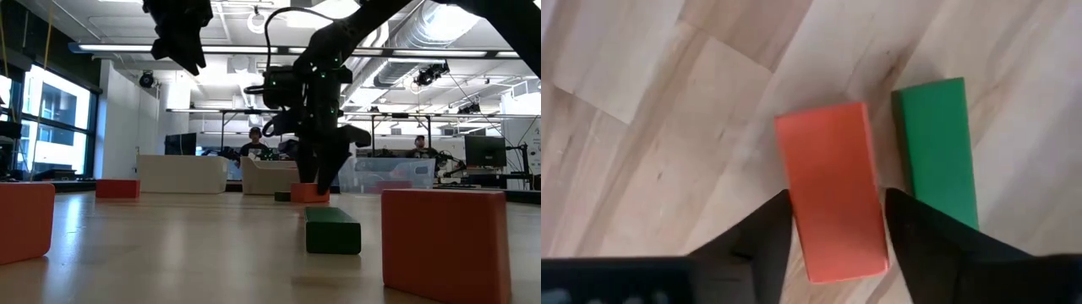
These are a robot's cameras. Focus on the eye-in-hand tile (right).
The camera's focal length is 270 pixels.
* **the green block at (934, 147) from gripper fingertips:** 41 millimetres.
* **the salmon block at (832, 198) from gripper fingertips:** 20 millimetres.
